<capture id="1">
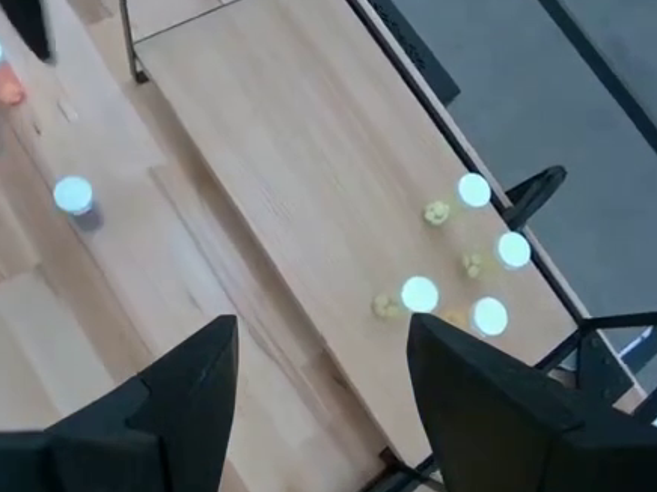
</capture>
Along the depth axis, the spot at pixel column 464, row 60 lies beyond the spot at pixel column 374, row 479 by 124.1 cm.
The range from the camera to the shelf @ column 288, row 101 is 41.6 cm.
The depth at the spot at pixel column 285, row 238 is 38.6 cm.
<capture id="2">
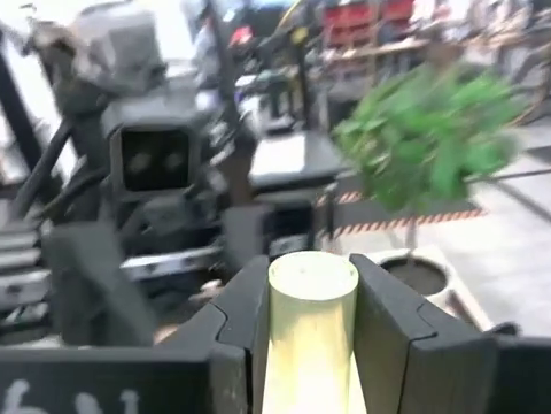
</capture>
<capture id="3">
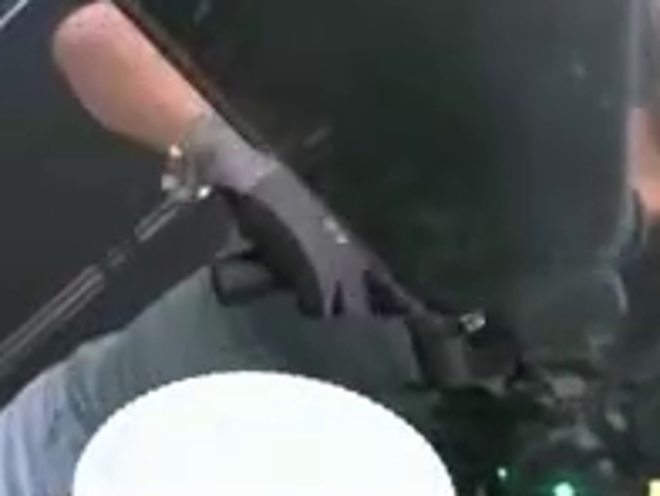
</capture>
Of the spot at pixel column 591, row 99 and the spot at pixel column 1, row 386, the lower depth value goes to the spot at pixel column 591, row 99.
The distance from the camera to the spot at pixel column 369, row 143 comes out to 6.0 cm.
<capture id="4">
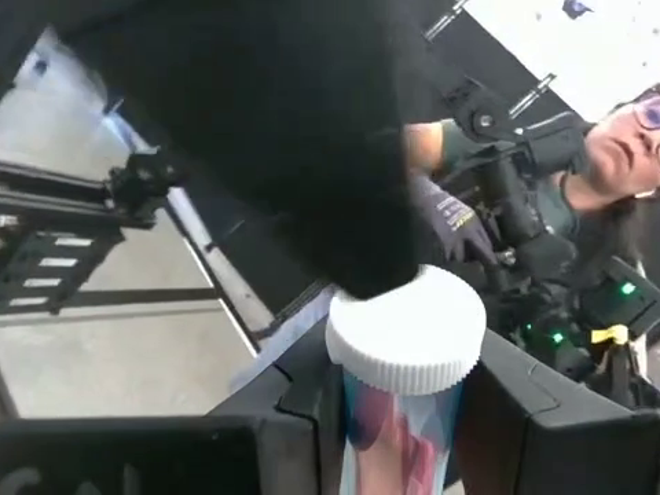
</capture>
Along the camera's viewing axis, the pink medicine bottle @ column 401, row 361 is 6.5 cm out.
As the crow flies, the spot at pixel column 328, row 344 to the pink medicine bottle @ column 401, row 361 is 1.5 cm.
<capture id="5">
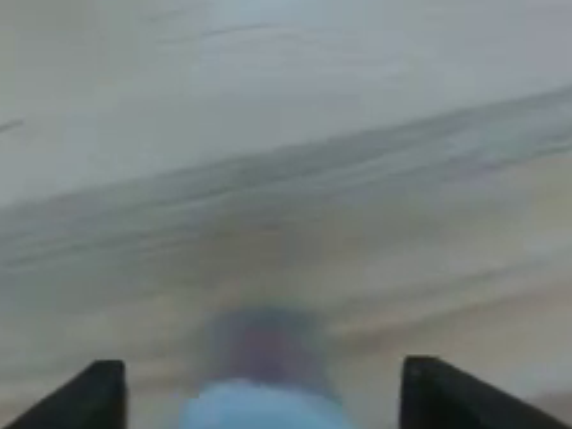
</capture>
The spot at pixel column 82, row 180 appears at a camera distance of 14.4 cm.
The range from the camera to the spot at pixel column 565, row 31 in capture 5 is 14.4 cm.
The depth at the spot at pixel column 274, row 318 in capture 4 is 232.9 cm.
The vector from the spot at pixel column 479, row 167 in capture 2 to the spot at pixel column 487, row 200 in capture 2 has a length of 294.4 cm.
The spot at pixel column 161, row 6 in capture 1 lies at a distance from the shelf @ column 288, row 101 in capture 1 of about 16.8 cm.
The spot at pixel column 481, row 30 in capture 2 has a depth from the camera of 376.8 cm.
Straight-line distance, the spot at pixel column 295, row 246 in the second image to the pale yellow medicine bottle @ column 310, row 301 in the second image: 14.4 cm.
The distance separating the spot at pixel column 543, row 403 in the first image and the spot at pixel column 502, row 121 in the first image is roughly 169.1 cm.
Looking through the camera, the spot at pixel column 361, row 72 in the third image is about 5.8 cm away.
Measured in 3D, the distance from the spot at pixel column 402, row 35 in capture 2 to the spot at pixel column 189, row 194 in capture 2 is 397.1 cm.
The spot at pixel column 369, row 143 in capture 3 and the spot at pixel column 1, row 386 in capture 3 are 221.6 cm apart.
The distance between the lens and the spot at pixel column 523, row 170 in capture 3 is 6.5 cm.
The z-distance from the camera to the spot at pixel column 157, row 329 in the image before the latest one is 174.3 cm.
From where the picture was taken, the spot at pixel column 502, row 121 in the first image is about 162.2 cm away.
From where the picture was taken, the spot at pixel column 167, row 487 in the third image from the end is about 7.4 cm away.
